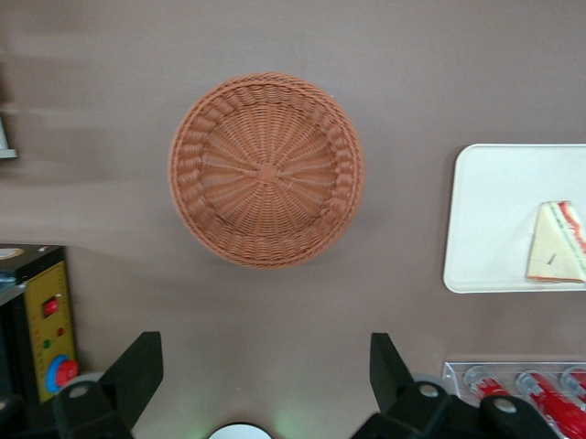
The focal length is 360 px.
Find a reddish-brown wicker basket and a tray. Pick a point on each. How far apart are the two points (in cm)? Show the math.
Reddish-brown wicker basket: at (267, 164), depth: about 56.9 cm
Tray: at (504, 182), depth: about 60.4 cm
Gap across the image: about 40.2 cm
Depth gap = 60.4 - 56.9 = 3.5 cm
Distance = sqrt(gap across the image^2 + depth gap^2) = sqrt(40.2^2 + 3.5^2) = 40.4 cm
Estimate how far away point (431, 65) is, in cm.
55.6
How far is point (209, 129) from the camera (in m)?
0.547
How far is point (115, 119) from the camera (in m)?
0.557
